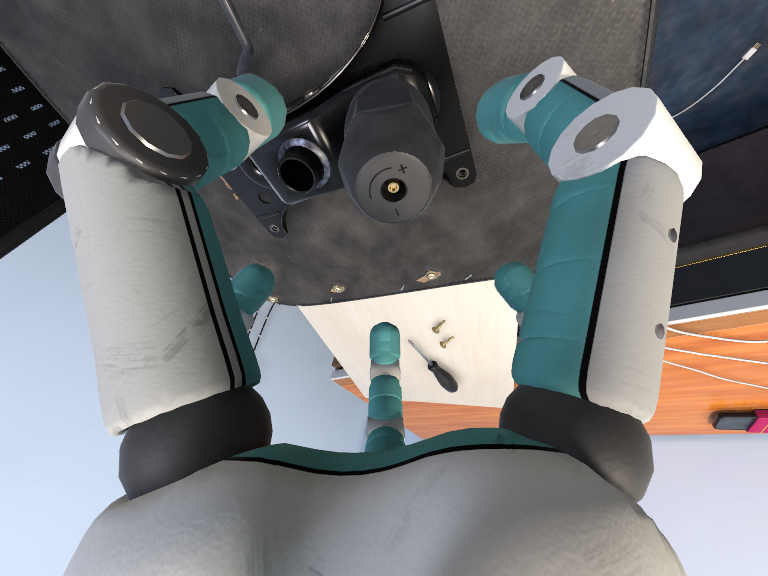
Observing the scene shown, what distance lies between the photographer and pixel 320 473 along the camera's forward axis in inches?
1.66

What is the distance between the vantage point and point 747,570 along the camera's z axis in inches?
26.22

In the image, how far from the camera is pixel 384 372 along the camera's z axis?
0.171 meters

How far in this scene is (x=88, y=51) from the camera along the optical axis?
28.6 centimetres

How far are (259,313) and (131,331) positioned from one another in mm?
1278

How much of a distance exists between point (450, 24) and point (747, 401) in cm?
94.8

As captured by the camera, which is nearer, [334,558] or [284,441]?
[334,558]

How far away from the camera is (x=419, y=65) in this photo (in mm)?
246

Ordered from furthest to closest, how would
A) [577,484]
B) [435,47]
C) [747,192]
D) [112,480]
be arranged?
[747,192] > [112,480] > [435,47] > [577,484]

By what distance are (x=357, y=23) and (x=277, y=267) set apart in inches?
12.75

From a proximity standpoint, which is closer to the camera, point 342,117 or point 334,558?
point 334,558

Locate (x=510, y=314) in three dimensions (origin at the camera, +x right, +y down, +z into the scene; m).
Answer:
(0.226, 0.047, 0.560)

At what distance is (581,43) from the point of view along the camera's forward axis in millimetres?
222

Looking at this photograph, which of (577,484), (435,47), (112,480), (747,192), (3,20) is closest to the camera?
(577,484)

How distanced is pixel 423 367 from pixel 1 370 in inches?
36.95

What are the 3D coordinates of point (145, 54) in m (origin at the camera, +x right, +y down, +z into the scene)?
(-0.213, -0.208, 0.280)

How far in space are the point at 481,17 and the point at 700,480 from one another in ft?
3.717

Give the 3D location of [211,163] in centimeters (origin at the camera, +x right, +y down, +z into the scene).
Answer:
(-3.6, -2.6, 6.5)

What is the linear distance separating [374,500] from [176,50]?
37.6 cm

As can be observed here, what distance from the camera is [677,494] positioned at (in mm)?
790

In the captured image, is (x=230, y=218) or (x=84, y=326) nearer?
(x=230, y=218)

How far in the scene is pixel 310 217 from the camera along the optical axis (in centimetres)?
38.8

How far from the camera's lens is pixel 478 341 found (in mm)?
642
